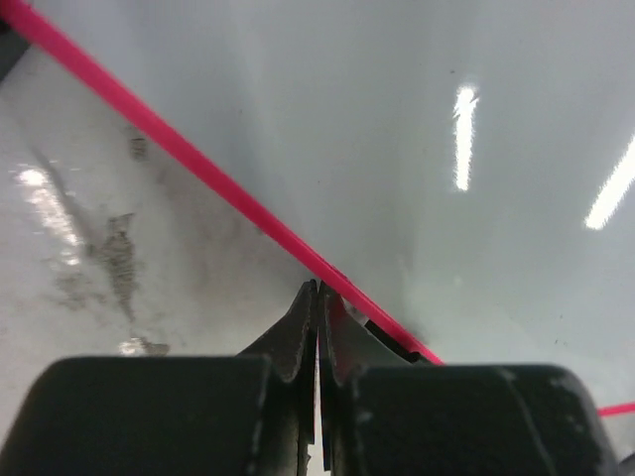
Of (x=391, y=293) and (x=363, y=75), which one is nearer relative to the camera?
(x=363, y=75)

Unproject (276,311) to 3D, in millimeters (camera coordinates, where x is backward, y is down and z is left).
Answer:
(-151, 28, 18)

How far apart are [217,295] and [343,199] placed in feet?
0.189

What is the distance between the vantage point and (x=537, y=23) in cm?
15.2

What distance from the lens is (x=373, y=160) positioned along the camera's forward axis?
5.71 inches

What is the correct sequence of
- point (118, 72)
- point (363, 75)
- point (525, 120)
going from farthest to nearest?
point (525, 120) > point (363, 75) > point (118, 72)

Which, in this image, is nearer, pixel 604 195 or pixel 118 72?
pixel 118 72

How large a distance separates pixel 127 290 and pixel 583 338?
0.256m

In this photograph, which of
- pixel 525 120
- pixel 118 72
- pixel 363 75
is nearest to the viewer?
pixel 118 72

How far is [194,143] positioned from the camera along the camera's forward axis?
0.120 m

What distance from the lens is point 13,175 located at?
10.6cm

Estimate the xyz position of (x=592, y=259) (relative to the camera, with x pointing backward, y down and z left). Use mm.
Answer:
(-216, 11, -151)

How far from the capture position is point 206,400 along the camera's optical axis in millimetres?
36

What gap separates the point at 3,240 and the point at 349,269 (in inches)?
4.45

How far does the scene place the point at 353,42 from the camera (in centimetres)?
12.8

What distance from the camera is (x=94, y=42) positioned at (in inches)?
4.05

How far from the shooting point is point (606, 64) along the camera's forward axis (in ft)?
0.566

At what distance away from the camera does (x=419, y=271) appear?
171mm

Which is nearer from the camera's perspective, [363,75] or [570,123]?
[363,75]

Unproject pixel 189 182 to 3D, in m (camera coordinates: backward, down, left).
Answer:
(-0.124, -0.018, 0.043)

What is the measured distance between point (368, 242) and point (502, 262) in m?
0.077

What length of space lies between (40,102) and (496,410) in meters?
0.125

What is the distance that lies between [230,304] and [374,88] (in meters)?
0.093
